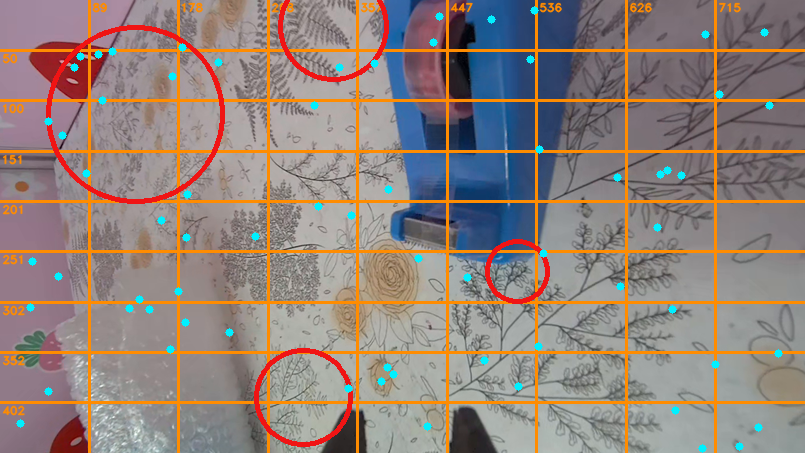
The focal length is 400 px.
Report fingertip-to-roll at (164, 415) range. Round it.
27 cm
